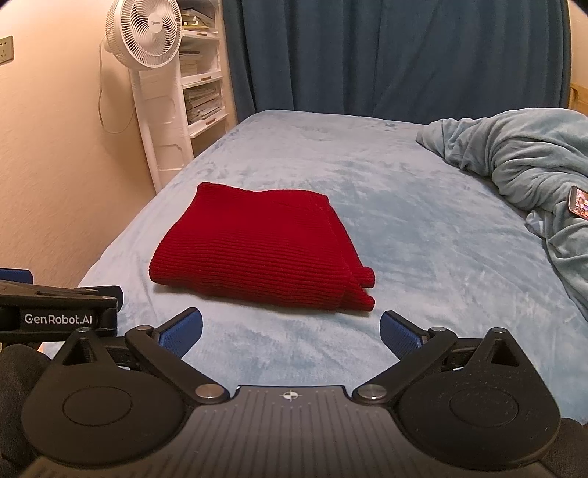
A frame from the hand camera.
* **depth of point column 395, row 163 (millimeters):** 813
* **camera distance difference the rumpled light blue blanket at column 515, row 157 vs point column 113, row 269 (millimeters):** 114
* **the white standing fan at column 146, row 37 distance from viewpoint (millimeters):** 585
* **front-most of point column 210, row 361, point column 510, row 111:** point column 210, row 361
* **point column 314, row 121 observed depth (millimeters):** 1195
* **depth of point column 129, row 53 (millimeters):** 552
